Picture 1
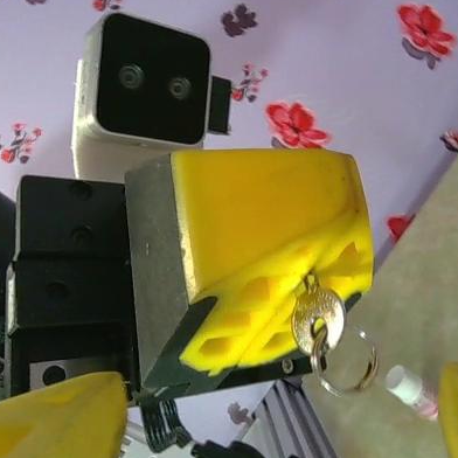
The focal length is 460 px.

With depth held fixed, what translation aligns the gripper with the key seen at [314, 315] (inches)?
Right by 0.3 inches, up by 0.4 inches
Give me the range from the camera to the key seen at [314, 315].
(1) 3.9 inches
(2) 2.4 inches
(1)
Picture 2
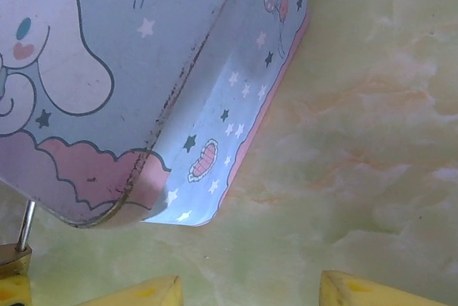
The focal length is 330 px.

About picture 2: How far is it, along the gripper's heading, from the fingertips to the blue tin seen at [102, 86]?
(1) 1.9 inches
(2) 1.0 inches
(2)
